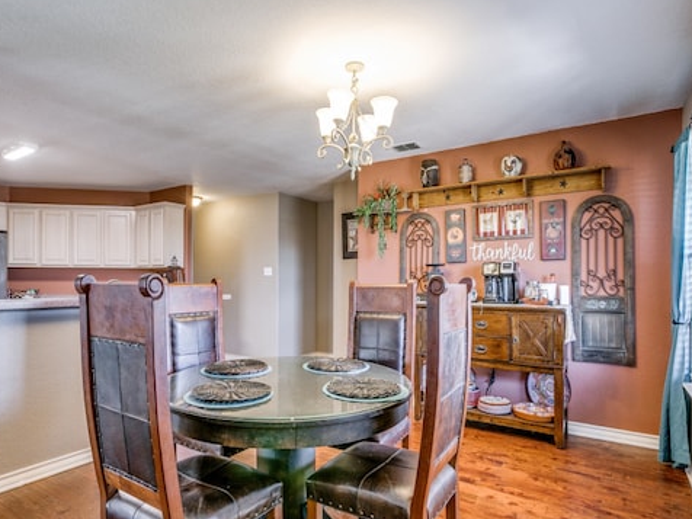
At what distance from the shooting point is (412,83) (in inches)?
111

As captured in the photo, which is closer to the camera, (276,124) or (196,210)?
(276,124)

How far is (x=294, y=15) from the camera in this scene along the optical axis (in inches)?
81.3

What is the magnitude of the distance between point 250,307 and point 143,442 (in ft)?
17.5

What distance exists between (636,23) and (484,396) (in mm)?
2818

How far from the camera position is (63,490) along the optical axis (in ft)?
8.05

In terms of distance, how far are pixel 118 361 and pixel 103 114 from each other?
2676mm

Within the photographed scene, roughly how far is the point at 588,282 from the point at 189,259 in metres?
4.73

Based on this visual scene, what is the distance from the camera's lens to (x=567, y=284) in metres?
3.69

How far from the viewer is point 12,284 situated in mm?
5895

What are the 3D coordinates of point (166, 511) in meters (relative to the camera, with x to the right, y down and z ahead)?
(-0.50, 0.70, 1.24)

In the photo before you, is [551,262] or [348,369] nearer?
[348,369]

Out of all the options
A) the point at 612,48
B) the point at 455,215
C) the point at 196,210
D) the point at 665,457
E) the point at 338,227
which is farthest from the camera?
the point at 196,210

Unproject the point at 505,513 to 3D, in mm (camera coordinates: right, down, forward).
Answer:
(803, 1290, 2343)

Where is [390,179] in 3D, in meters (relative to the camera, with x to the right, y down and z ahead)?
(0.44, -0.80, 4.63)

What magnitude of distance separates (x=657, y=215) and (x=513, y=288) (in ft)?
3.60

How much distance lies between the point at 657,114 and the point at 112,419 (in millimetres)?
3885

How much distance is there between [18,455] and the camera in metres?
2.52

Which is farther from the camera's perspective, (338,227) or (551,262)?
(338,227)

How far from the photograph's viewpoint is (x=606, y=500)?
8.24 ft

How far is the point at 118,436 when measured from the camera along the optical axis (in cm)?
135

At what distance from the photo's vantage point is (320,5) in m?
1.99

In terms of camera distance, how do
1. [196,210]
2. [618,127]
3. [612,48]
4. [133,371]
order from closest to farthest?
1. [133,371]
2. [612,48]
3. [618,127]
4. [196,210]
